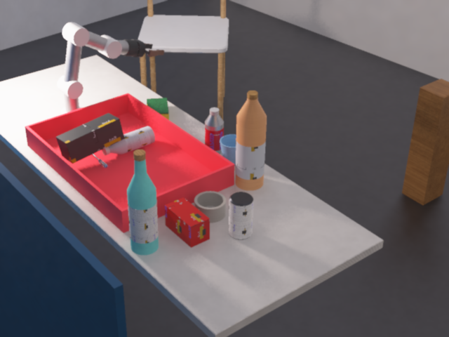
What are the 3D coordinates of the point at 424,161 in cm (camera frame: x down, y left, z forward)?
(-3.1, -85.6, 317.4)

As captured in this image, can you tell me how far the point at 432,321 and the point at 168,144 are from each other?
1139 millimetres

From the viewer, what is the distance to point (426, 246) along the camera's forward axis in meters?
3.028

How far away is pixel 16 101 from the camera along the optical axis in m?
2.741

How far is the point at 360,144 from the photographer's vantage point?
3.707 metres

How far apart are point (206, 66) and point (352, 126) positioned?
105.2 centimetres

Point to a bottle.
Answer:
[214,130]

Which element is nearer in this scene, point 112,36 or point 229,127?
point 229,127

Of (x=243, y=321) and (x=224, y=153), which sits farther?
(x=224, y=153)

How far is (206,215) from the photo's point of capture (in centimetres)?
211.6

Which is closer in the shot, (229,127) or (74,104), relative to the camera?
(74,104)

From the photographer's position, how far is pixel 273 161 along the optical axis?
11.687ft

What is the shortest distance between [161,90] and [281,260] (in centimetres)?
235.0

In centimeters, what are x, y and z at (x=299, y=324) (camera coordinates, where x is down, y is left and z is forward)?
(55.4, -26.6, 264.7)

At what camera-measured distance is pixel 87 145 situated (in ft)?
7.589

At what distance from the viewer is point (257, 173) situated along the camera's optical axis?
2.243 m

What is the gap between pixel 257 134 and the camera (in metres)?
2.166

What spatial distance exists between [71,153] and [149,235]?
473 mm
